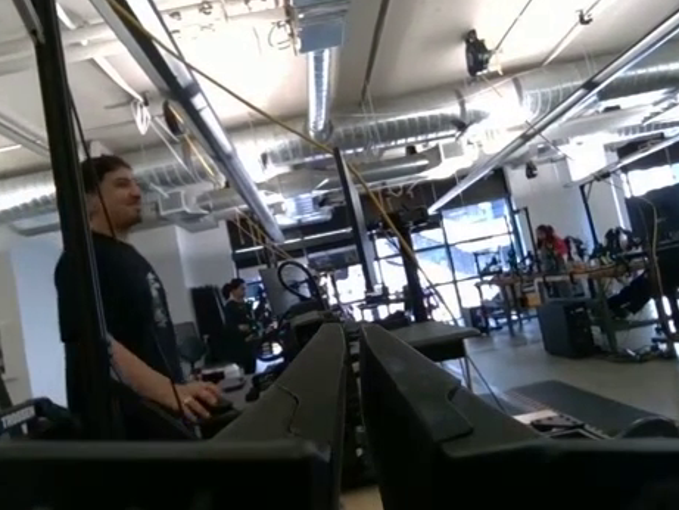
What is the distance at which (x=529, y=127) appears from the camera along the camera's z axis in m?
4.631

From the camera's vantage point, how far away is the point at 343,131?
14.073ft

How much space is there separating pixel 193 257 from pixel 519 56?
3.795m

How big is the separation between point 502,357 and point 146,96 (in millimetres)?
4379

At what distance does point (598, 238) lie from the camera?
207.99 inches

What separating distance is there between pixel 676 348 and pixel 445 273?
7.315 ft

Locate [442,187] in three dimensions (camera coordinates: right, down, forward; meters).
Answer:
(1.184, -0.776, 5.616)

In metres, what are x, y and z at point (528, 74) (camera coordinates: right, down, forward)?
(1.619, -1.556, 4.209)

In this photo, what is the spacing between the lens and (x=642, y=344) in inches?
183.82

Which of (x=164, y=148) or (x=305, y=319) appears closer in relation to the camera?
(x=305, y=319)

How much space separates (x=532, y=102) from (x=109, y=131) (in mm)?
3689

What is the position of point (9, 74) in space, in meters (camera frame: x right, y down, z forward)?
(-1.958, -1.071, 2.693)

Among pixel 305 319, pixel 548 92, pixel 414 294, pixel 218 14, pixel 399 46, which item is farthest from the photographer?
pixel 548 92

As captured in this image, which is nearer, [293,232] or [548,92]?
[548,92]

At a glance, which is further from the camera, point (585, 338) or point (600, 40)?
point (585, 338)

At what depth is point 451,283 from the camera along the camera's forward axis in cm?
556.9

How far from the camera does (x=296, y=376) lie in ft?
0.252

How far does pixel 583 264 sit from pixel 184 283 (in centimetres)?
425.4

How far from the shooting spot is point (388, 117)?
4271mm

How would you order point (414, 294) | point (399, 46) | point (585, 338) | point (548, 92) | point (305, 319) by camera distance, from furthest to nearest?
point (585, 338) > point (548, 92) > point (399, 46) > point (414, 294) > point (305, 319)

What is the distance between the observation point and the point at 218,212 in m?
5.397

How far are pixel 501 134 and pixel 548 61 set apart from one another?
3.036 ft

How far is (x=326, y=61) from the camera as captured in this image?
305.5cm
